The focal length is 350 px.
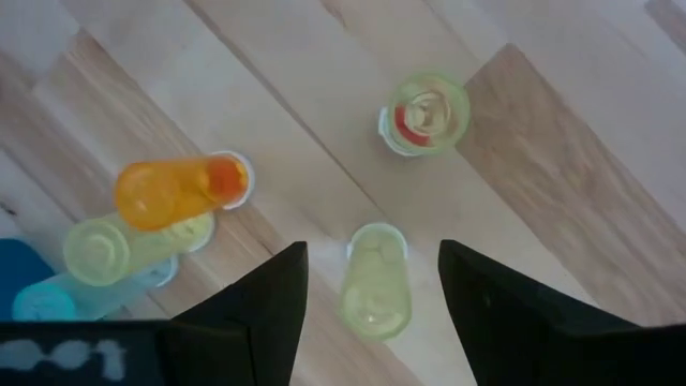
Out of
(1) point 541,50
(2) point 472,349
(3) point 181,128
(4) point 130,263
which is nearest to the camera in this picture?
(2) point 472,349

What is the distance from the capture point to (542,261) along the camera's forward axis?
15.6cm

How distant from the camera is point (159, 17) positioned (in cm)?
15.9

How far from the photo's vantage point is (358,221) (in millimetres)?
163

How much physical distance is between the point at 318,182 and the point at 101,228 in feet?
0.281

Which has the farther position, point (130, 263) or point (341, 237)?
point (341, 237)

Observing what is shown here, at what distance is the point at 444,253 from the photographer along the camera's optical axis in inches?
3.96

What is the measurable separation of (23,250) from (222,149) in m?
0.123

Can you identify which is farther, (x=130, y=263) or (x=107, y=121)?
(x=107, y=121)

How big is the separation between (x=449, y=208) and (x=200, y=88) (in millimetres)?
128

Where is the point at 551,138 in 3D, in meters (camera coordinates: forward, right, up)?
(0.148, 0.089, 0.025)

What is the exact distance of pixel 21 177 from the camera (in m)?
0.179

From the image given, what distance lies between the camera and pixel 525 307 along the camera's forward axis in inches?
2.53

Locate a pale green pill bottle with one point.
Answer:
(374, 281)

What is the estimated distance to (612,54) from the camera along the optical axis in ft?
0.462

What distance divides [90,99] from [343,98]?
0.411 ft

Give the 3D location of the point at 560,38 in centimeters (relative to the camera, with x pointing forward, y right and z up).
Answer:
(14.2, 8.9, 6.5)

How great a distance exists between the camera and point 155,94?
165 mm
